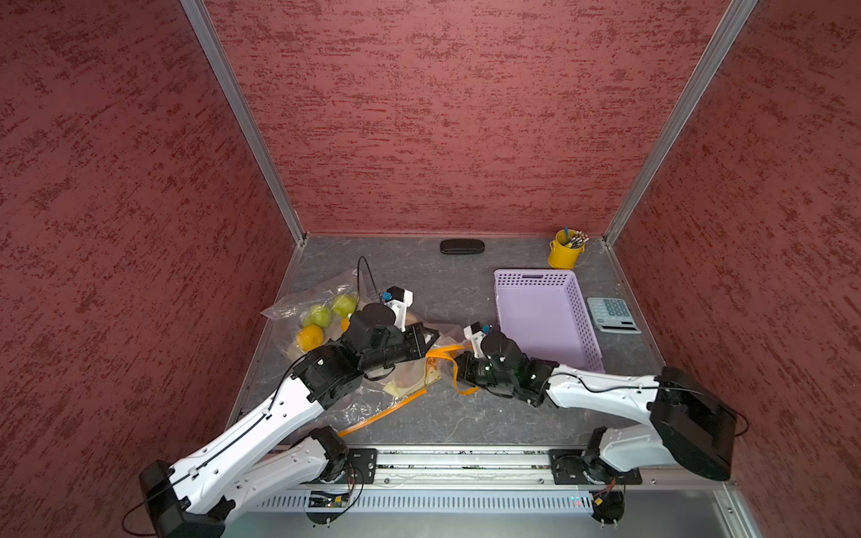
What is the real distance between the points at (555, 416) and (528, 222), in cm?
66.6
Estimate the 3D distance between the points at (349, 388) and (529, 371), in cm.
35.4
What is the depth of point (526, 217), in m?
1.192
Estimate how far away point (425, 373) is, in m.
0.787
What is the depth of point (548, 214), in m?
1.177
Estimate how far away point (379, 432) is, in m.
0.806
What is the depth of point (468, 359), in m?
0.717
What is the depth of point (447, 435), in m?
0.803
